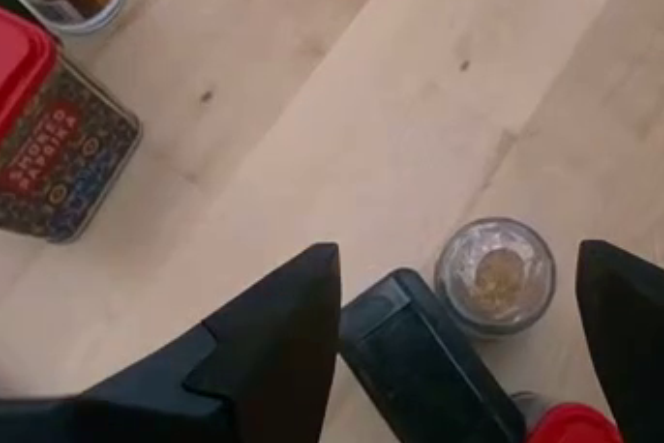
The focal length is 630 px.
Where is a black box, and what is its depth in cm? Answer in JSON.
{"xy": [426, 382], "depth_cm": 16.8}
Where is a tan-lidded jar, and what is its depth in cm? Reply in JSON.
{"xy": [498, 273], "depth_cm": 20.3}
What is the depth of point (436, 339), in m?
0.17
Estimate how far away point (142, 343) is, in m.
0.25
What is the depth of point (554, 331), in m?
0.25
